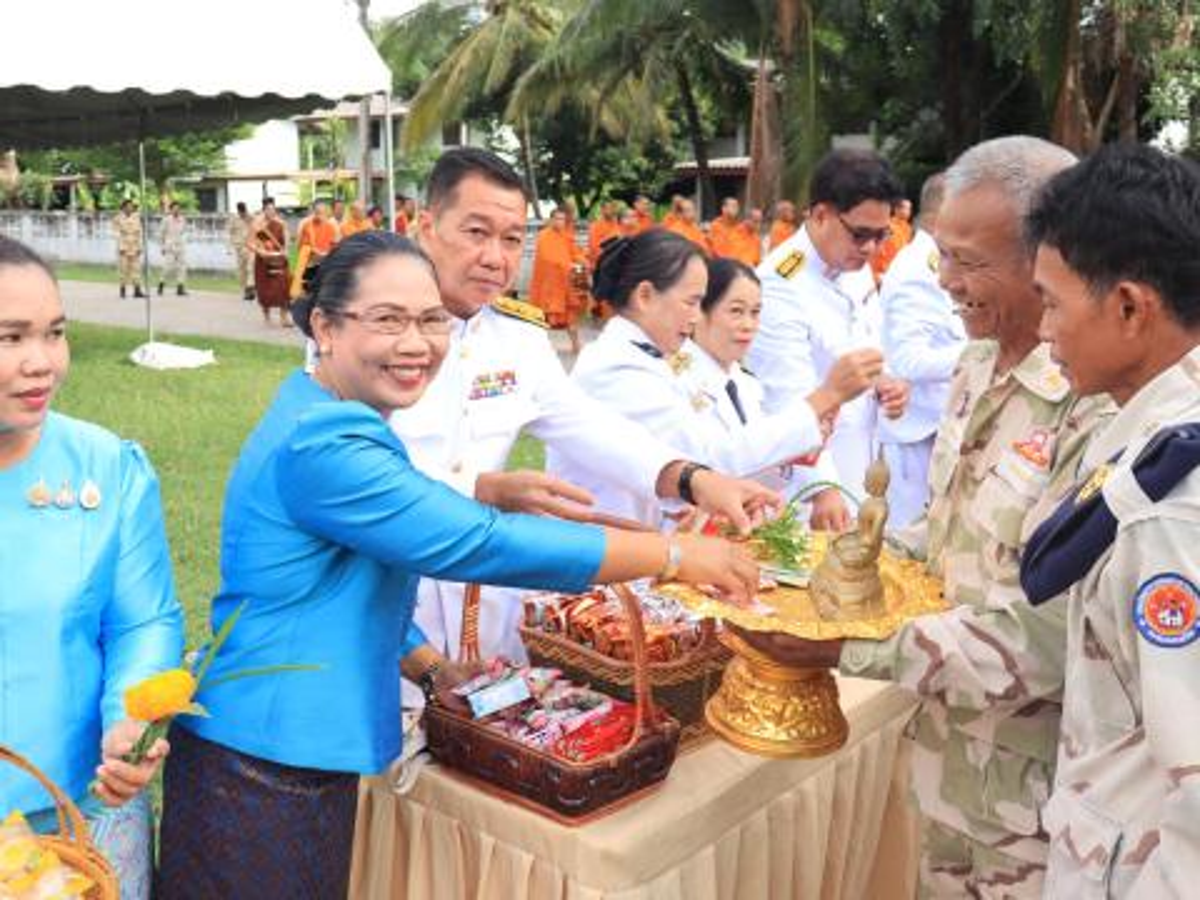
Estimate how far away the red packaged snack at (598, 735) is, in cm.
188.0
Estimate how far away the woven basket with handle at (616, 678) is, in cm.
207.6
